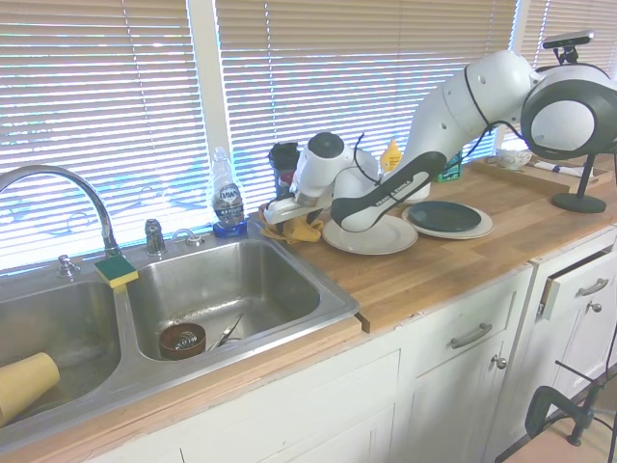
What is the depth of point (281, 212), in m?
0.896
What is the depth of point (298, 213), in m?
0.945
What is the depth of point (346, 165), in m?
0.783
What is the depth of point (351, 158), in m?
0.772
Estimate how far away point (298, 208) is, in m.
0.921
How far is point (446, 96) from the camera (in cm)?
62.2
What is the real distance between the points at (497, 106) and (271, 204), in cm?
48.9
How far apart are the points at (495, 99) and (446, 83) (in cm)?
8.6
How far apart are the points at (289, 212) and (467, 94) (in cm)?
46.7
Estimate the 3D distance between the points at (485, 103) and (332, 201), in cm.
45.4
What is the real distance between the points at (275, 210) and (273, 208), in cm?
0.6
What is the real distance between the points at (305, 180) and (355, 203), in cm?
12.6
